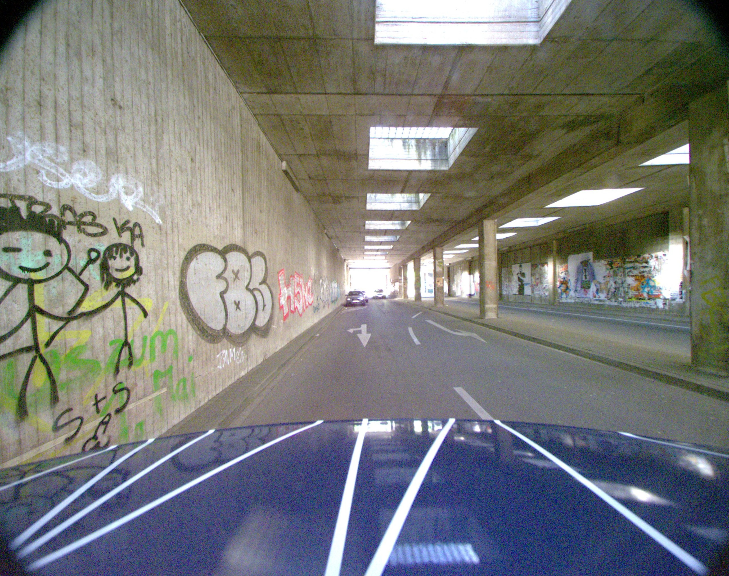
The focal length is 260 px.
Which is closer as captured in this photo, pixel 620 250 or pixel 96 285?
pixel 96 285

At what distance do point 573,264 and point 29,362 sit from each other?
2125 cm

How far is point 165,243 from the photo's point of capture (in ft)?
9.12

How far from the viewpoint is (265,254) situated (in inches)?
219

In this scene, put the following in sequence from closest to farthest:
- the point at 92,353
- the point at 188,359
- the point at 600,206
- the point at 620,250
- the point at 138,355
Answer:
the point at 92,353, the point at 138,355, the point at 188,359, the point at 600,206, the point at 620,250

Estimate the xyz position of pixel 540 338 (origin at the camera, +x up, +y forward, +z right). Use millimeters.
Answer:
(-1318, 7095, 4832)

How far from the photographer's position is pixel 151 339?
2.57 m

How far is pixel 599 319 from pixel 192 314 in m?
15.6

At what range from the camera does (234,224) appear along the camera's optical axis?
14.1 feet

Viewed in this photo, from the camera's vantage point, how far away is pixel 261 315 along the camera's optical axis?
5.30 meters

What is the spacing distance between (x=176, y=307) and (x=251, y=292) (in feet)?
6.49

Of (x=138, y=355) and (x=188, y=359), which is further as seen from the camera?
(x=188, y=359)

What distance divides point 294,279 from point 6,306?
6431 millimetres

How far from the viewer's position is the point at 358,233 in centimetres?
1515

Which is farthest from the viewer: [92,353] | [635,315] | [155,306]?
[635,315]

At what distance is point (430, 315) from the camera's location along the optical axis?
46.6 ft

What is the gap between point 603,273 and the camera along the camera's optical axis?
14.2 m

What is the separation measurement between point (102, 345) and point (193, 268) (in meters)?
1.36

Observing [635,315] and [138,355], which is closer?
[138,355]

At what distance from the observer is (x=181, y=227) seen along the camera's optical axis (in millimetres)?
3039

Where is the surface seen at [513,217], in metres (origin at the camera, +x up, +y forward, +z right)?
(3.49, 12.24, 7.09)

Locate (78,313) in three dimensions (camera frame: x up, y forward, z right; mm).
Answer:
(-168, 1913, -2152)

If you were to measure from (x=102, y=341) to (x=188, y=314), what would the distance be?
1021 mm
